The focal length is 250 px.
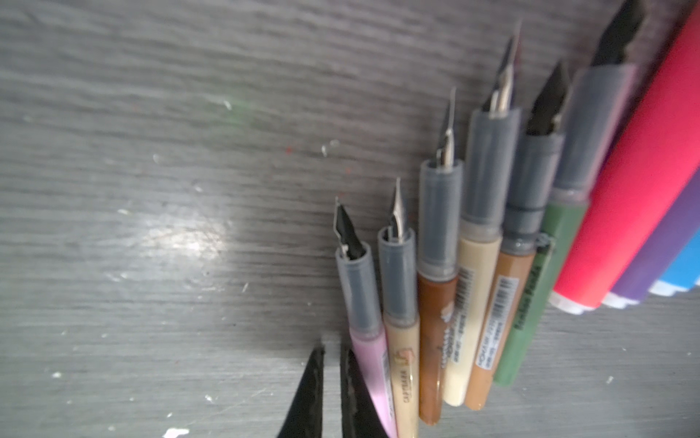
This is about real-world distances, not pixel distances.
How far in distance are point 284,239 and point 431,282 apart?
4.5cm

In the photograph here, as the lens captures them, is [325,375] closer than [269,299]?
No

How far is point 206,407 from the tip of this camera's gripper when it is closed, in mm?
57

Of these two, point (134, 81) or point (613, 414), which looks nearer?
point (134, 81)

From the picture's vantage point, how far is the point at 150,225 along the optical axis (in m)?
0.066

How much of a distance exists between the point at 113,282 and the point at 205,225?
0.110 ft

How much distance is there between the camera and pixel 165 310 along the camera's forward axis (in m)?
0.078

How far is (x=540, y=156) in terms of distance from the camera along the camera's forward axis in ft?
0.201

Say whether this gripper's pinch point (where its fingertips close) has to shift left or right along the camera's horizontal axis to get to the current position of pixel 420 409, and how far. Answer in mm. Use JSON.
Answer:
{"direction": "right", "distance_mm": 38}

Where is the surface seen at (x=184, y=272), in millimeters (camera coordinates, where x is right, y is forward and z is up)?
(-45, 73, -14)

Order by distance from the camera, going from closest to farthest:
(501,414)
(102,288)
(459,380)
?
(102,288) < (459,380) < (501,414)

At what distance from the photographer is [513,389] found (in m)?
0.124

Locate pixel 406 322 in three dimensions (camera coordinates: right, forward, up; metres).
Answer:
(0.022, 0.077, -0.030)

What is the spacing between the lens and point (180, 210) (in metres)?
0.065

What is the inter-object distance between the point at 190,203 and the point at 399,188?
56 millimetres

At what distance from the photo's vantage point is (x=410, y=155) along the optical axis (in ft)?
0.215

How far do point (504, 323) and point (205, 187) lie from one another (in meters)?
0.100

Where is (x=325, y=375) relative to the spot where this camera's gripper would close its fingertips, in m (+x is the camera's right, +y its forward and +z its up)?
(-0.003, 0.007, -0.009)

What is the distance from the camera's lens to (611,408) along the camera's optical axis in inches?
5.76

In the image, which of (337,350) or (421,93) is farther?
(337,350)

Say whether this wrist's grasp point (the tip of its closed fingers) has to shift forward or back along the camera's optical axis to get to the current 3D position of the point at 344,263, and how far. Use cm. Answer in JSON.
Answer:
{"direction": "back", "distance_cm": 2.6}

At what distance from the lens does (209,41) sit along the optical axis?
0.051 metres

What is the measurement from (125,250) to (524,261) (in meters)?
0.113

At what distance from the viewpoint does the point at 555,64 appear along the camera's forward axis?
0.060 m

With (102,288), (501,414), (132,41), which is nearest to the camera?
(132,41)

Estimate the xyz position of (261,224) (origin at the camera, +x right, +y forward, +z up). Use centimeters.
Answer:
(-2.1, 6.9, -0.1)

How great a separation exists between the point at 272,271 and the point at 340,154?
4.0cm
